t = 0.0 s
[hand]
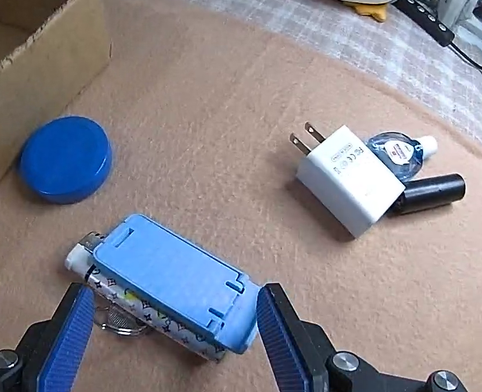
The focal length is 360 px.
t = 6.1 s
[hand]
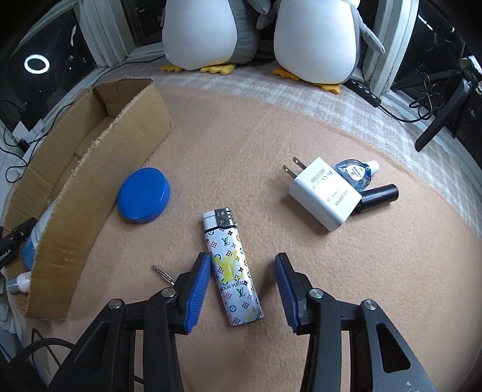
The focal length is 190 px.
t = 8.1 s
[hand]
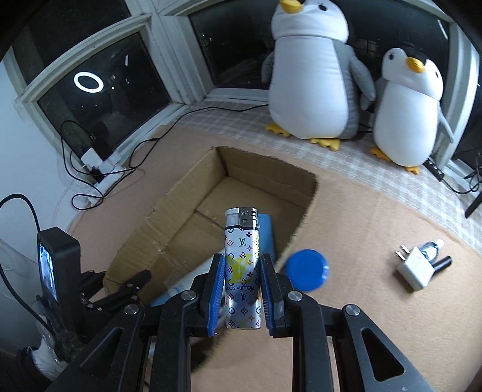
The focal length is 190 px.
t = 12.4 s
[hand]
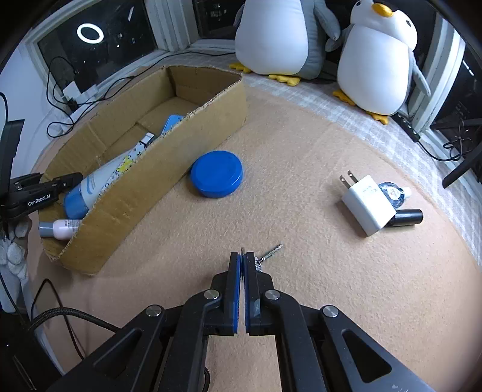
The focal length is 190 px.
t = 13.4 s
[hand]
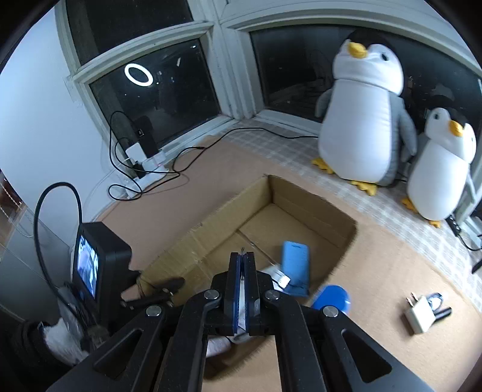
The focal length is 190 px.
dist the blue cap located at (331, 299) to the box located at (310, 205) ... 134 millimetres.
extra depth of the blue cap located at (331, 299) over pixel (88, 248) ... 71 millimetres.
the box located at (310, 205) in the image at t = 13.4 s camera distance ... 258 millimetres.
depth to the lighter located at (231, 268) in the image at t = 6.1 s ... 117 millimetres.
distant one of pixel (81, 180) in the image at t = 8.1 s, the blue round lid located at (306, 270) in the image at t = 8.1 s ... Pixel (81, 180) in the image at t = 8.1 s.
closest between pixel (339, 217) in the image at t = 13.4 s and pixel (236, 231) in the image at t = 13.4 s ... Pixel (339, 217) in the image at t = 13.4 s.
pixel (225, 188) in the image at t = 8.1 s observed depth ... 301 millimetres.
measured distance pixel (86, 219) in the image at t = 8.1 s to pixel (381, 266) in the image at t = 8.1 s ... 616 millimetres.
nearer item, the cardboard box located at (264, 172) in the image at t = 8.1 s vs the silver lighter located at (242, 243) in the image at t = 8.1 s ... The silver lighter.
